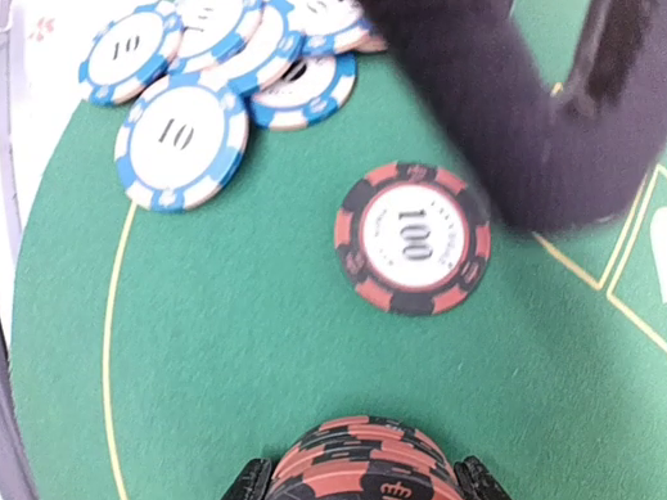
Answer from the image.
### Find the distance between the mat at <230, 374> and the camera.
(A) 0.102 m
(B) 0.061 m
A

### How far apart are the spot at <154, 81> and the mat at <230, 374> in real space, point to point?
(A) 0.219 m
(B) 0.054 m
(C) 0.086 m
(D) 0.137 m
C

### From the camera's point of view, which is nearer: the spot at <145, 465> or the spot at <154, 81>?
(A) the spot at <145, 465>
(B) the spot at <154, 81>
A

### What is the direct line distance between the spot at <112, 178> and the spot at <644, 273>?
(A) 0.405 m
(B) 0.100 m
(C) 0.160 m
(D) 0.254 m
C

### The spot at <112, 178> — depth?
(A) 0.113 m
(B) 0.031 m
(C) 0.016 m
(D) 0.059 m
A

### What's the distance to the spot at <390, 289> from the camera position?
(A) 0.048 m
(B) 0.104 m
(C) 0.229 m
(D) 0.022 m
B

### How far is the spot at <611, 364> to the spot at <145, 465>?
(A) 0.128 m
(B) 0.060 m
A

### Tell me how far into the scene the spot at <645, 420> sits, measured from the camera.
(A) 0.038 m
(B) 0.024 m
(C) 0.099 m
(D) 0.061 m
C

